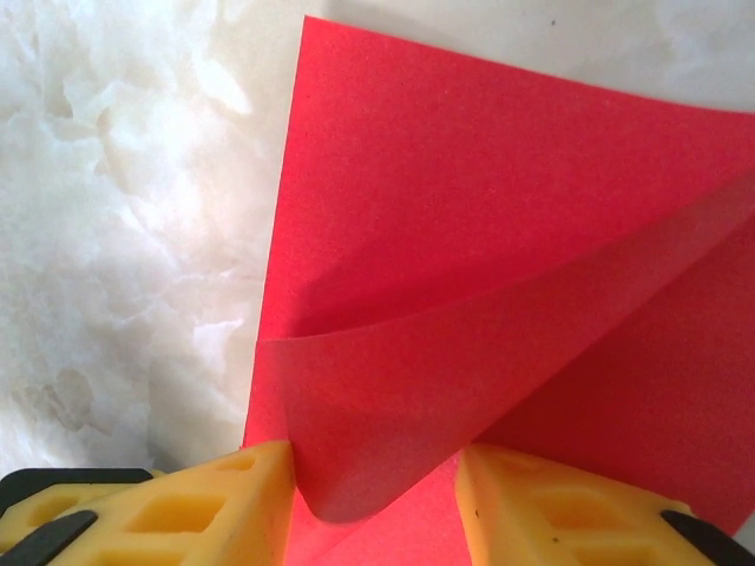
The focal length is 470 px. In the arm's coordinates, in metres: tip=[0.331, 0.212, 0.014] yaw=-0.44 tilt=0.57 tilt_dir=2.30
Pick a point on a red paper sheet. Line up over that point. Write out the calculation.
Red paper sheet: pixel (512, 256)
Where the gripper would land: (381, 463)
Error right in the image ~ 0.023 m
Error up in the image ~ 0.044 m
Image right, in the arm's axes = (cos(yaw), sin(yaw)) = (cos(-0.44), sin(-0.44)) = (0.905, -0.426)
Image up, in the arm's axes = (-sin(yaw), cos(yaw)) = (0.426, 0.905)
Move = error right * image right + error up * image up = 0.023 * (0.905, -0.426) + 0.044 * (0.426, 0.905) = (0.040, 0.030) m
Target = tip + move = (0.331, 0.212) + (0.040, 0.030) = (0.371, 0.242) m
Distance to move = sqrt(0.040**2 + 0.030**2) = 0.050 m
Lined up already (within 0.02 m)? 0.050 >= 0.02, so no
